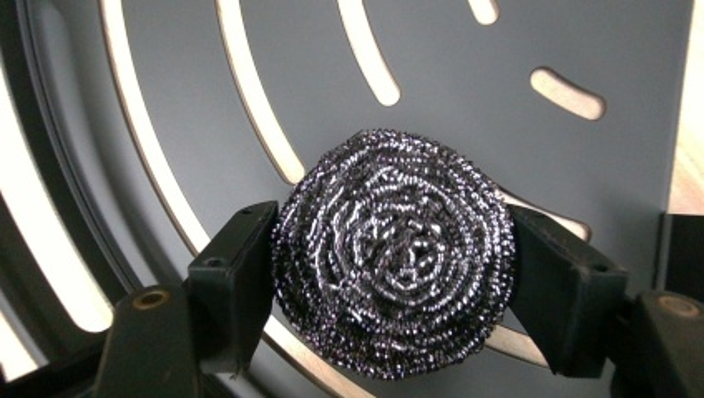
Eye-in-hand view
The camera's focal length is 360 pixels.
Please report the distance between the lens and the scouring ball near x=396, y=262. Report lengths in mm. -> 67 millimeters
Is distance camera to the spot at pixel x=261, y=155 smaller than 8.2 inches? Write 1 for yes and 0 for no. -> 1
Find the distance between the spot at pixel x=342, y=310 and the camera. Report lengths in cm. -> 6.8 centimeters
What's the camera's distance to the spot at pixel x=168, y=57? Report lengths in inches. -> 4.8 inches
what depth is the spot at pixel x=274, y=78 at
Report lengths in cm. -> 12.1 centimeters
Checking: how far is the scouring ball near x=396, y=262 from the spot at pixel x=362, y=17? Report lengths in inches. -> 3.5 inches
